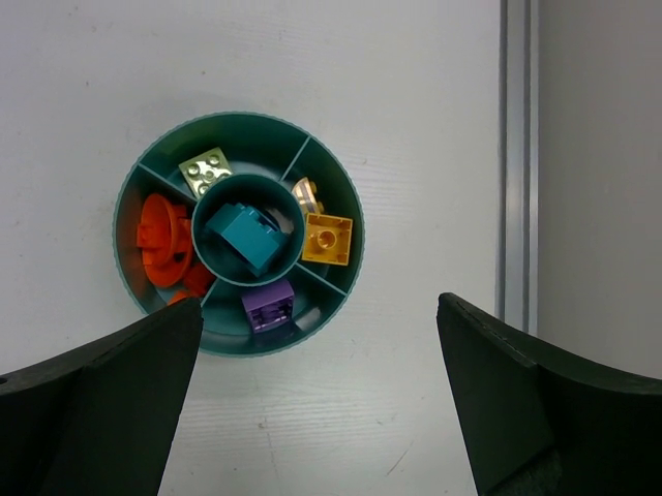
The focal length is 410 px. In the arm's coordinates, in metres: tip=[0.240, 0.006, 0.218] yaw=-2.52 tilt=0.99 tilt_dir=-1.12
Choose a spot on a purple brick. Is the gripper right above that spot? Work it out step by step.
Purple brick: pixel (267, 304)
Spot straight below the gripper: (279, 298)
Offset right in the image ≈ -0.007 m
Offset up in the image ≈ -0.003 m
Image right, in the arm's axes = (cos(yaw), sin(yaw)) = (cos(-2.52), sin(-2.52)) = (-0.813, -0.582)
Image up, in the arm's axes = (-sin(yaw), cos(yaw)) = (0.582, -0.813)
Move = offset right * image right + offset up * image up = -0.007 * (-0.813, -0.582) + (-0.003) * (0.582, -0.813) = (0.004, 0.007) m
Target = tip + move = (0.240, 0.006) + (0.004, 0.007) = (0.244, 0.013) m
Distance to move = sqrt(0.004^2 + 0.007^2) = 0.008 m
Lined up (within 0.02 m)? 0.008 < 0.02, so yes
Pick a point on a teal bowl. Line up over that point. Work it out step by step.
Teal bowl: pixel (270, 152)
Spot straight below the gripper: (279, 298)
Offset right in the image ≈ -0.003 m
Offset up in the image ≈ 0.106 m
Image right, in the arm's axes = (cos(yaw), sin(yaw)) = (cos(-2.52), sin(-2.52)) = (-0.813, -0.582)
Image up, in the arm's axes = (-sin(yaw), cos(yaw)) = (0.582, -0.813)
Move = offset right * image right + offset up * image up = -0.003 * (-0.813, -0.582) + 0.106 * (0.582, -0.813) = (0.064, -0.084) m
Target = tip + move = (0.240, 0.006) + (0.064, -0.084) = (0.304, -0.078) m
Distance to move = sqrt(0.064^2 + (-0.084)^2) = 0.106 m
Lined up to begin with (within 0.02 m)? 0.106 >= 0.02, so no
